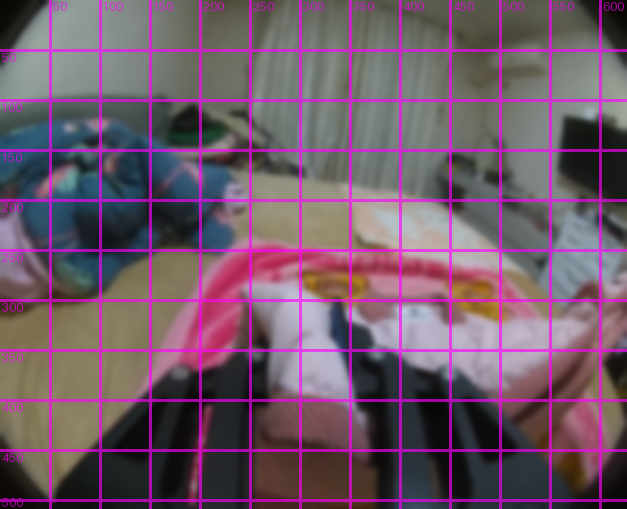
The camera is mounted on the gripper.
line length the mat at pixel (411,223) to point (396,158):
1.82 meters.
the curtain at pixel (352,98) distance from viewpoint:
2.17 meters.
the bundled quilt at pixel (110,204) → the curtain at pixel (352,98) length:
2.46 meters.
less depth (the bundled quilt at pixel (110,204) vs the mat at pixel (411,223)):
The bundled quilt.
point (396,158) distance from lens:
2.54 meters.
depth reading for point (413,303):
0.48 meters.
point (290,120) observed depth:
2.37 meters.
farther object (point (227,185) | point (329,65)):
Point (329,65).
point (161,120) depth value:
1.39 meters.
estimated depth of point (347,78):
2.08 meters.
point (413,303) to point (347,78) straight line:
2.51 meters.
